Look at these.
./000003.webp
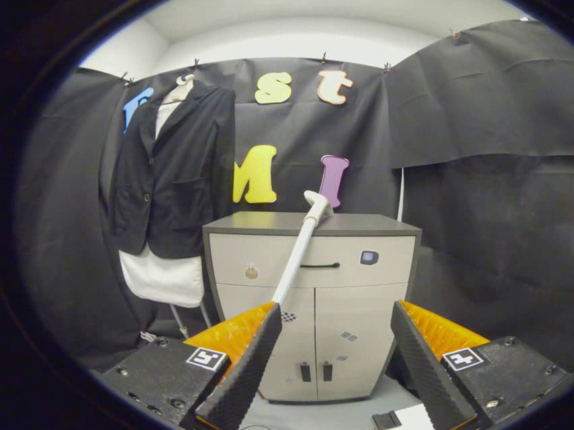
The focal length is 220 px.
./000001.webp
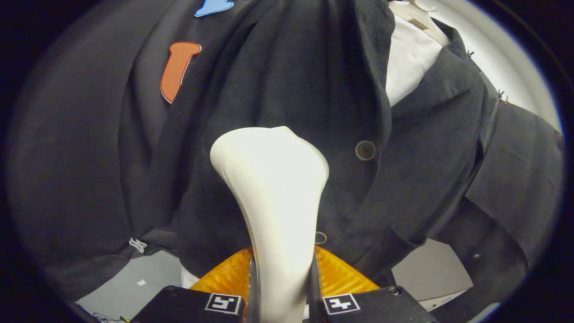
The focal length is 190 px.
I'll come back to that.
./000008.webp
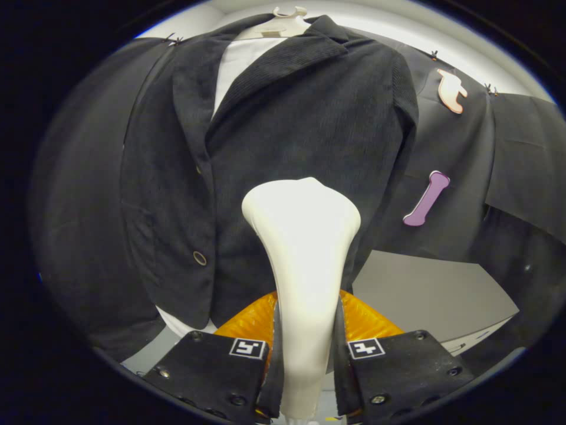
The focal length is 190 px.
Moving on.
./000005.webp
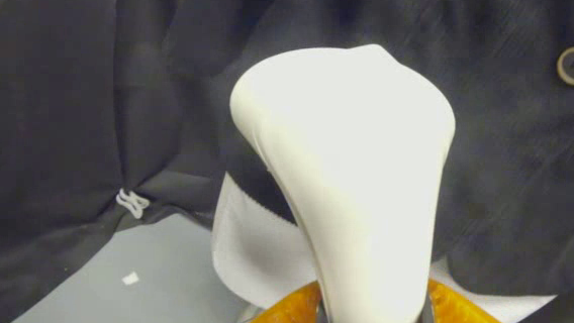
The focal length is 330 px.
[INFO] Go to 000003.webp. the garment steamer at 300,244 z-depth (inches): 17.6
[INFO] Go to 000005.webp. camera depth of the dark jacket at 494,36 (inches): 4.9
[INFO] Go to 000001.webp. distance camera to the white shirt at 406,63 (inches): 6.2
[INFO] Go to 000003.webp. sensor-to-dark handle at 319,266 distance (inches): 19.1
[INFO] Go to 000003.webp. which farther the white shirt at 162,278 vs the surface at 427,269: surface at 427,269
